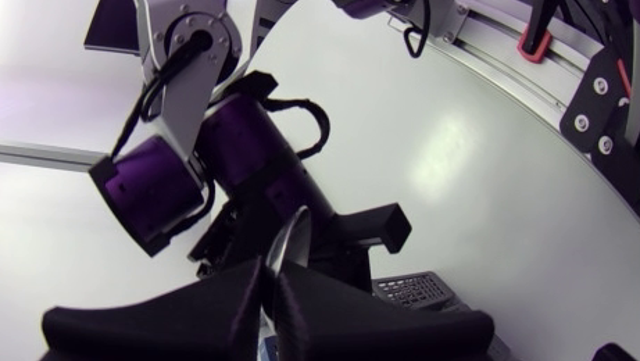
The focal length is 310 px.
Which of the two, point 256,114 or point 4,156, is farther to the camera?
point 4,156

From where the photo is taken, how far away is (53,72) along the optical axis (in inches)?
55.81

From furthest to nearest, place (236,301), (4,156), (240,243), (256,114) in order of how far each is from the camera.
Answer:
(4,156)
(256,114)
(240,243)
(236,301)

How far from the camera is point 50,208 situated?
801mm

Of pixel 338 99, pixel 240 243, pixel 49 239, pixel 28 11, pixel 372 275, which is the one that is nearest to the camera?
pixel 240 243

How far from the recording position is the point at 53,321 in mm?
31

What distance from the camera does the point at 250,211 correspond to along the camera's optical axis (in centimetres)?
18.3

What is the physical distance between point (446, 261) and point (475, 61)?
226 mm

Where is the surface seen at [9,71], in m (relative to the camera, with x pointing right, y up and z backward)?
(-1.971, 0.741, -1.189)

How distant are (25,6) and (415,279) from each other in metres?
2.43

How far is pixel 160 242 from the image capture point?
0.18 meters

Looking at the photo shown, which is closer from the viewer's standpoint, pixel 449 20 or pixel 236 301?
pixel 236 301

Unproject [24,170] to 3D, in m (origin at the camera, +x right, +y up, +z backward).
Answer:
(-1.147, 0.044, -0.829)

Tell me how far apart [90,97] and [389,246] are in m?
1.93

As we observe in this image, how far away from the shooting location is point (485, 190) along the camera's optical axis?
31.8cm

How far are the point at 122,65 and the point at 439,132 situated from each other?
6.791ft

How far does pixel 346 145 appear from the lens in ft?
1.68

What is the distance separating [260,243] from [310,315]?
134mm

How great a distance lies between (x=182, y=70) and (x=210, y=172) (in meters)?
0.07

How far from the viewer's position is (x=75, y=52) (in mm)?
1460

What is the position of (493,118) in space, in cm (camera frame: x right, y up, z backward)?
(20.0, 6.8, -31.5)

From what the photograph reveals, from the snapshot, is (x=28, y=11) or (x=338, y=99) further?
(x=28, y=11)

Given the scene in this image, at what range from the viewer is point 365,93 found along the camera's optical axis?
48.4 centimetres
